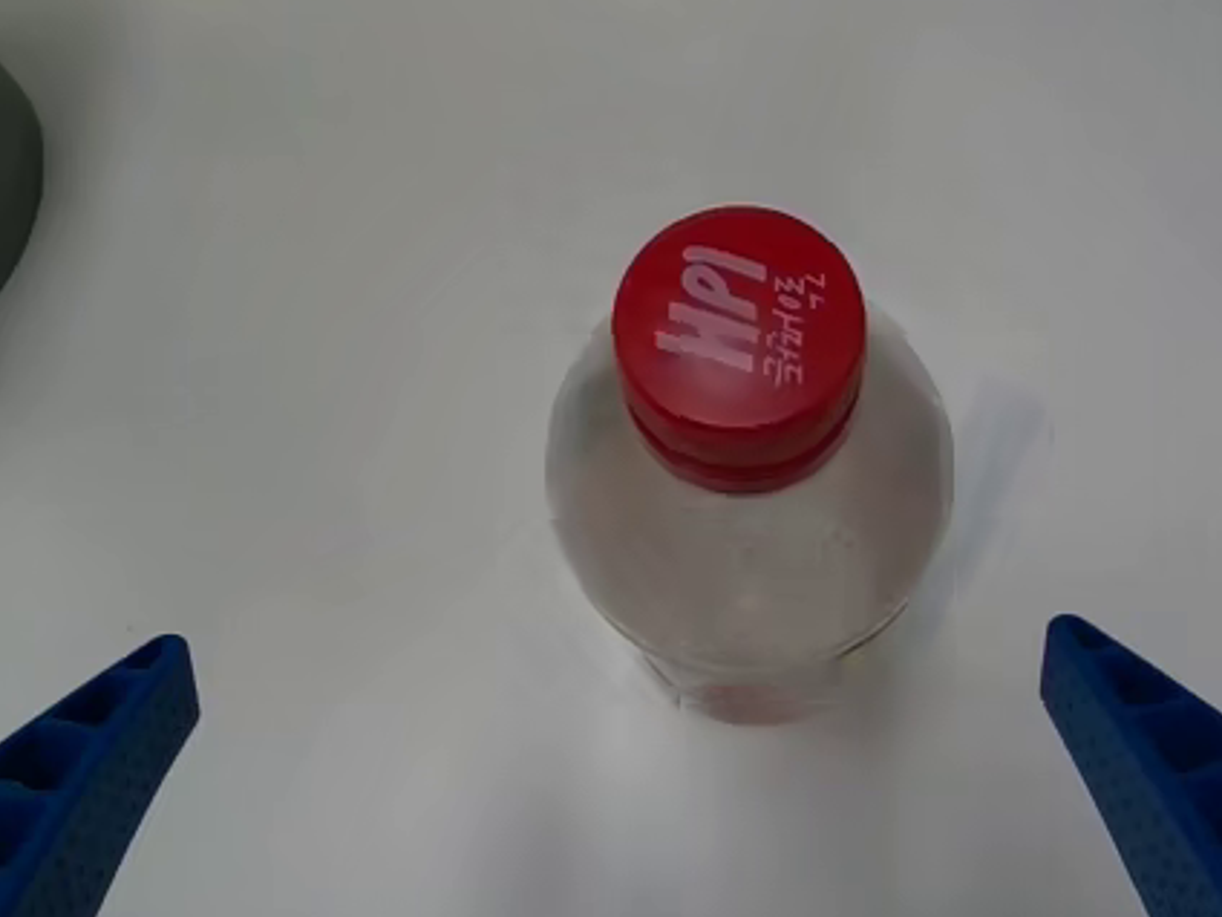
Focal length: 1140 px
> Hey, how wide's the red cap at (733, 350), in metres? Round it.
Best guess: 0.03 m.
